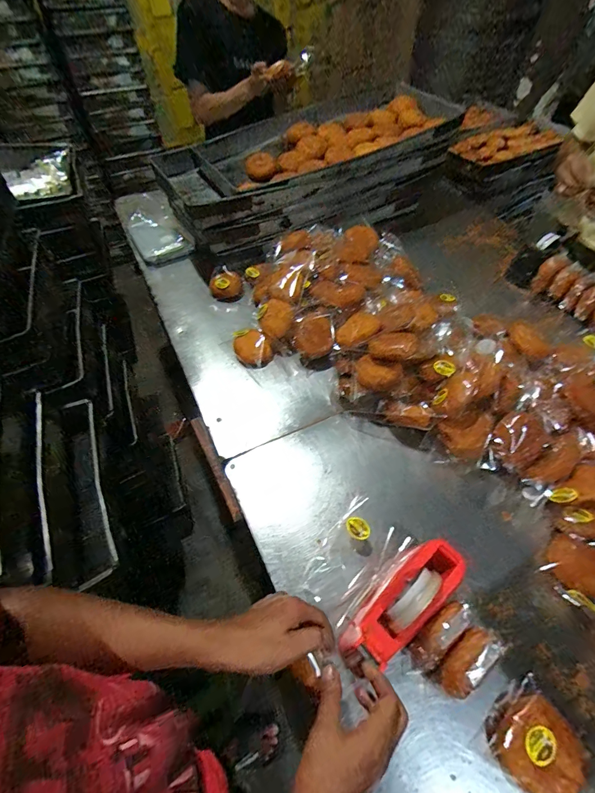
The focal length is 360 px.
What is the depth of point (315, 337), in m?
0.817
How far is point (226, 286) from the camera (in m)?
0.972
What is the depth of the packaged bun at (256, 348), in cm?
84.5
